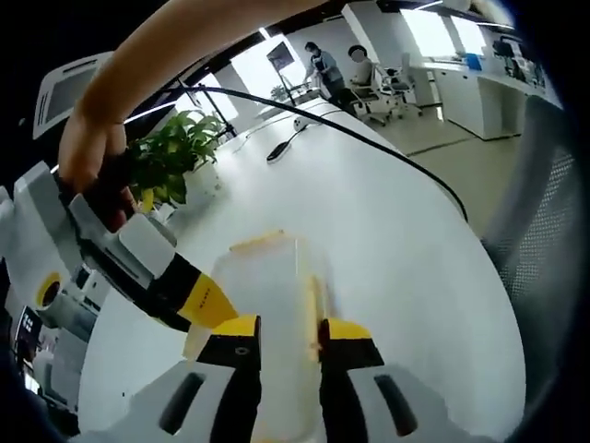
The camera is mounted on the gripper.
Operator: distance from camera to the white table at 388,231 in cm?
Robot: 21.4 cm
